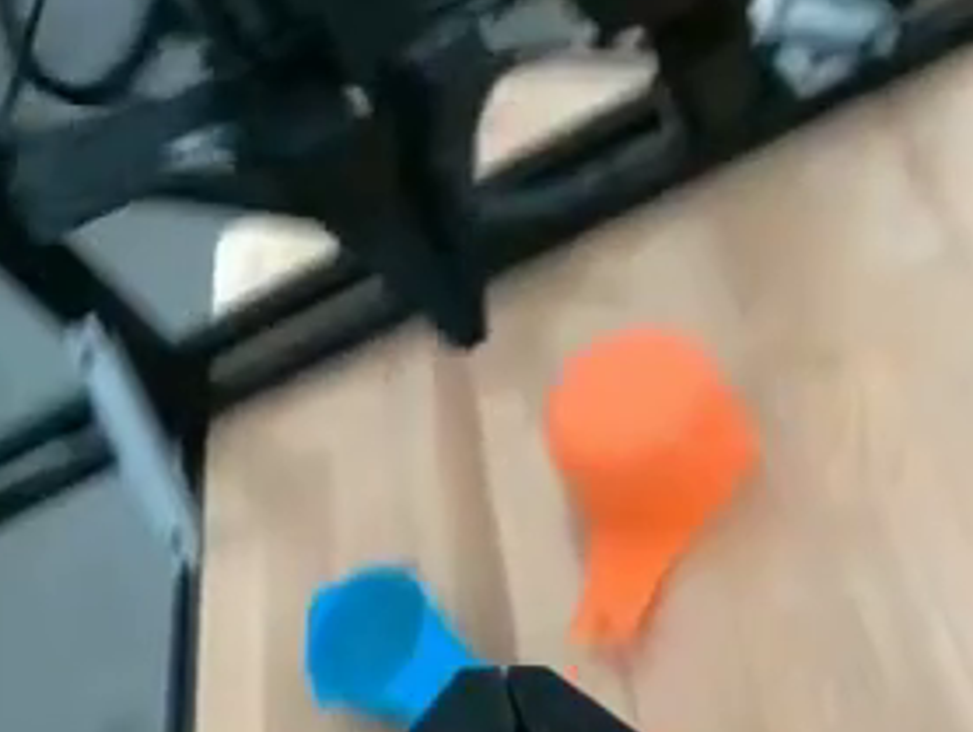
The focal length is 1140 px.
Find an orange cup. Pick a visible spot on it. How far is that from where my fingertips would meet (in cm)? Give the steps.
Where the fingertips would meet: pixel (495, 712), depth: about 10.9 cm
Orange cup: pixel (649, 425), depth: about 46.8 cm
Forward = object depth - fingertip depth = 46.8 - 10.9 = 35.9 cm
Right of the fingertips: about 9.8 cm
Down from the fingertips: about -5.7 cm
Straight-line distance = sqrt(forward^2 + right^2 + down^2) = sqrt(35.9^2 + 9.8^2 + (-5.7)^2) = 37.6 cm
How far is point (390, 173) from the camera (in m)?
0.292
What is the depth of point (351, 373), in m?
0.669
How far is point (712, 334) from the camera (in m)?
0.540
